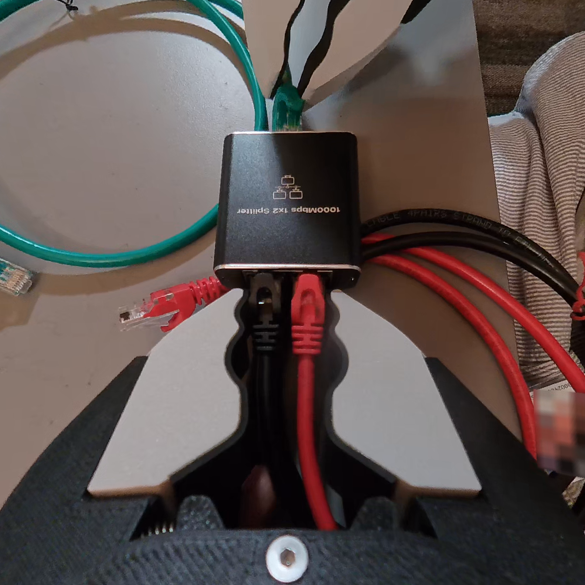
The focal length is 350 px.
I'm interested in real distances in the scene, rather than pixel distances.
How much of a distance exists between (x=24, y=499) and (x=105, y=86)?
0.203 m

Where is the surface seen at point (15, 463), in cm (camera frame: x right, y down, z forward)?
(-11.1, 6.9, 13.5)

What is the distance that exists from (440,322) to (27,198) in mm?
201

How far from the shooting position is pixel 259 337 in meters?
0.122

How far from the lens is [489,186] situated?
175 millimetres

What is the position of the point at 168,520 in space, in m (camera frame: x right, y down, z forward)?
(-0.023, 0.043, 0.062)

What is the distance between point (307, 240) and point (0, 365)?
0.460 ft

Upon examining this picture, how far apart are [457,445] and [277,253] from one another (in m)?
0.081

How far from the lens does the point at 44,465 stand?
6.4cm

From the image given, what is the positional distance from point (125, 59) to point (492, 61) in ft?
4.345

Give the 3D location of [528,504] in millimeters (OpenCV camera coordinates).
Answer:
(41, 37, 57)

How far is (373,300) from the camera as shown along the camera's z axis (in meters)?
0.157

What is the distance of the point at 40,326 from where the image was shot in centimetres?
15.3

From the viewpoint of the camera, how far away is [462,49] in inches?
7.94

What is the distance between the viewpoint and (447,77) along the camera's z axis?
196 mm

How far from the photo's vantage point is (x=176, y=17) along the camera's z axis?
208mm

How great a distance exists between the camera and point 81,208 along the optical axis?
171mm
